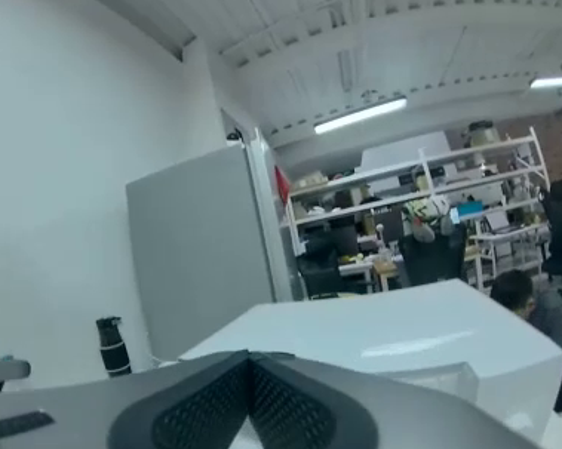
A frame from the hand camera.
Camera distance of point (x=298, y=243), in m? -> 3.213
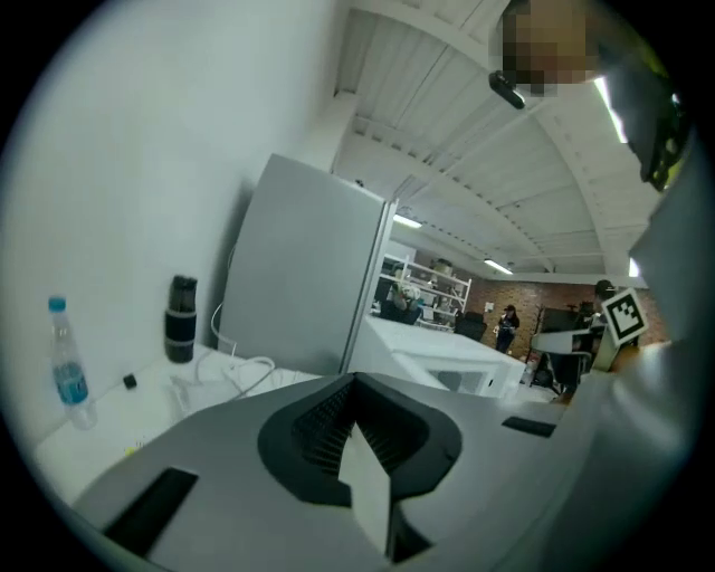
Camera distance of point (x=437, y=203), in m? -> 2.765
